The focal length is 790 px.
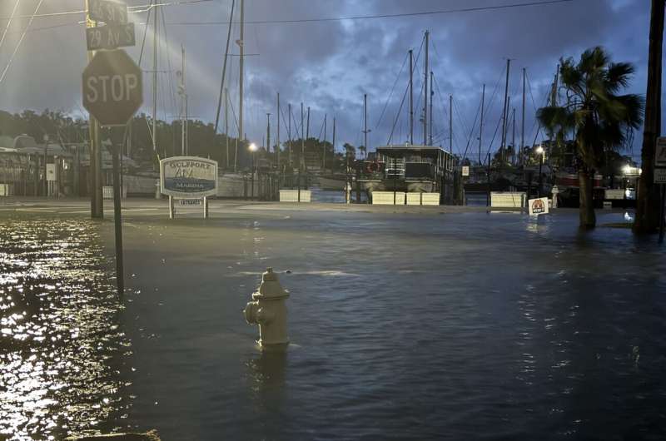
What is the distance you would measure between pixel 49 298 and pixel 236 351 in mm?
4115

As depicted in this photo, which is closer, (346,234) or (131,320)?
(131,320)

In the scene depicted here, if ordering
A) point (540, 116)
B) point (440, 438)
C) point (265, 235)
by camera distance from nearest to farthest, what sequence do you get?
1. point (440, 438)
2. point (265, 235)
3. point (540, 116)

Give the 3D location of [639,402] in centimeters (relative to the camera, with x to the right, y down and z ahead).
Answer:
(224, 133, 577)

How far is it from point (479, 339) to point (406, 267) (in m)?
6.39

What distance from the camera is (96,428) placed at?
500 centimetres

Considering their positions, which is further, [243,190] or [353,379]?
[243,190]

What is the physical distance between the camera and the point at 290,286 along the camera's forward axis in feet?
38.3

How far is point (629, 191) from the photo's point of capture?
187ft

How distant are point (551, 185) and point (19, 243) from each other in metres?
56.1

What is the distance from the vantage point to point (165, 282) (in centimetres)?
1198

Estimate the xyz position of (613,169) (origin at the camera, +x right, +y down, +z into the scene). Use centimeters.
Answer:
(2081, -380, 5875)

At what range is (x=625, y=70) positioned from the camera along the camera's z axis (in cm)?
2598

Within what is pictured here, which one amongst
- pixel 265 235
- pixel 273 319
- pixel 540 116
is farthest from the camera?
pixel 540 116

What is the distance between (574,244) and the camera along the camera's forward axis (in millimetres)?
20156

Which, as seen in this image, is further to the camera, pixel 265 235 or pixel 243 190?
pixel 243 190

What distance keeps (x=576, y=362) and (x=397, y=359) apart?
5.24 feet

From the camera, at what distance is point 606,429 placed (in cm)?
514

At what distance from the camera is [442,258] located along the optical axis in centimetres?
1609

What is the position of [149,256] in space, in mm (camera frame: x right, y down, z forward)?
(-3642, 718, 15688)

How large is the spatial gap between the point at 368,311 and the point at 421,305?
0.86 metres

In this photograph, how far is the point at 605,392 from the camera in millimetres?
6035

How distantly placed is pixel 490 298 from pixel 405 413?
563 centimetres
